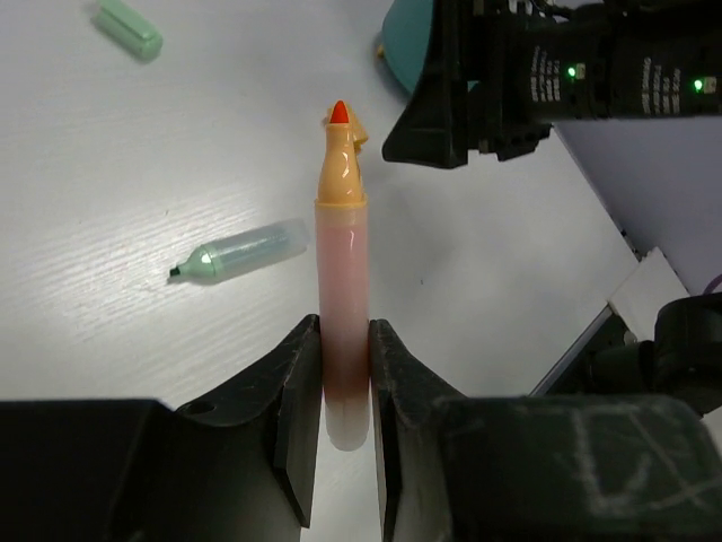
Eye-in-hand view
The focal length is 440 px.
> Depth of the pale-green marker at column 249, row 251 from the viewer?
30.0 centimetres.
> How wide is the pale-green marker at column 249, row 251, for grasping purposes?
2.7 centimetres.
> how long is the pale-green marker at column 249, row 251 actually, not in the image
10.3 centimetres.
